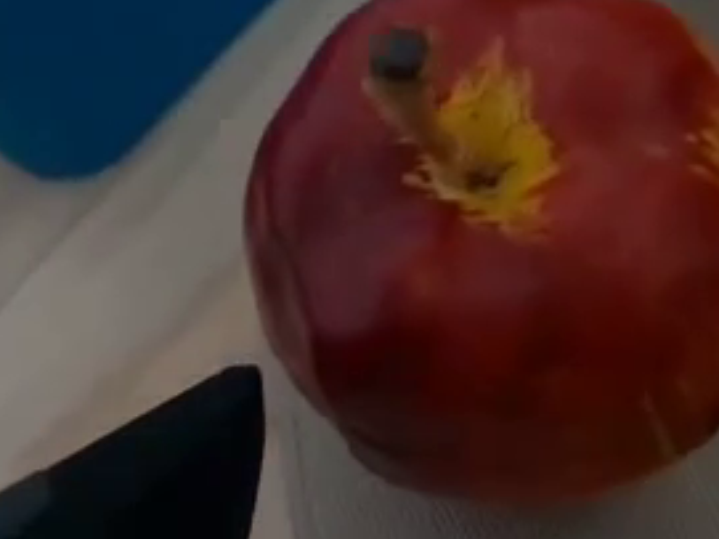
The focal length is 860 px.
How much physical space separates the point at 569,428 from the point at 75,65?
14.2 cm

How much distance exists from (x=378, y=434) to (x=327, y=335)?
14mm

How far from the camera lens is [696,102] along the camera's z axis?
9.0 centimetres

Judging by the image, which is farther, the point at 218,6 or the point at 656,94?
the point at 218,6

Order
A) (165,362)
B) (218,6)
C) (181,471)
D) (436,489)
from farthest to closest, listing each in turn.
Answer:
(218,6) > (165,362) > (436,489) > (181,471)

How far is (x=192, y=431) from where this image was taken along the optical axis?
8.7cm

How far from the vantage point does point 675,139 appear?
8.7 centimetres

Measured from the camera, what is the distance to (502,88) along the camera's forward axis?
90 mm

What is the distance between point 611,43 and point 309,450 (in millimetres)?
105

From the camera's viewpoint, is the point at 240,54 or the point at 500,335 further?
the point at 240,54

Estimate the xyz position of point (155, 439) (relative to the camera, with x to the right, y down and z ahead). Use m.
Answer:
(-0.020, 0.016, 0.085)

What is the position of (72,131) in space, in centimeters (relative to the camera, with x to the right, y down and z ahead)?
(-6.3, -3.1, 19.8)

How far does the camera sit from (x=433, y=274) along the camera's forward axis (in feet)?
0.282

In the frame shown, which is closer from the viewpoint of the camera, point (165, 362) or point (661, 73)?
point (661, 73)

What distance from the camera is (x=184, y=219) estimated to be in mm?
200

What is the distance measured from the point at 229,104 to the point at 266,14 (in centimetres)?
2.9

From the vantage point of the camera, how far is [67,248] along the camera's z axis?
20.1 cm

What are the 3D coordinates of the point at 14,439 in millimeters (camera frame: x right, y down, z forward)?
(-70, 35, 183)

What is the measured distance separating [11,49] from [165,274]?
55mm

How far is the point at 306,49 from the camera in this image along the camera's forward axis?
21.6cm

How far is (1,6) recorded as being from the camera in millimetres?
165

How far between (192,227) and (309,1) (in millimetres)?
69

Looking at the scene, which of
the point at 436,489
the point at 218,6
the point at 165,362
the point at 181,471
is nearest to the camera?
the point at 181,471
